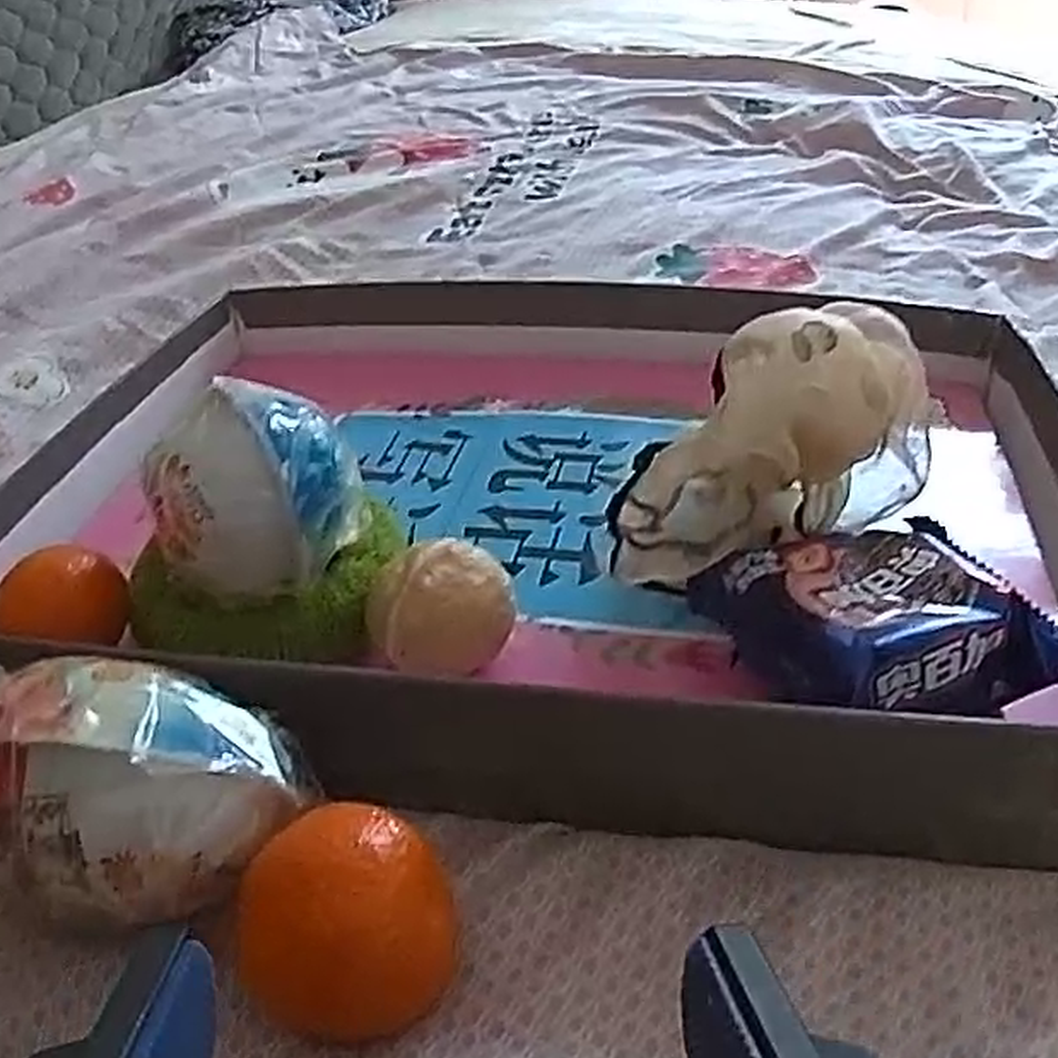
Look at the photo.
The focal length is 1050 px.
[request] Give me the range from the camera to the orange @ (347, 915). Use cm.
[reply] Estimated at 16.5cm.
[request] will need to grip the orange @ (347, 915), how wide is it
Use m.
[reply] My estimate is 0.037m.
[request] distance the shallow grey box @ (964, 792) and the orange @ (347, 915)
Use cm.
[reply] I get 11.6cm.
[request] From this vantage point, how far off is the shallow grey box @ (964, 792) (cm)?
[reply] Roughly 18.2cm.
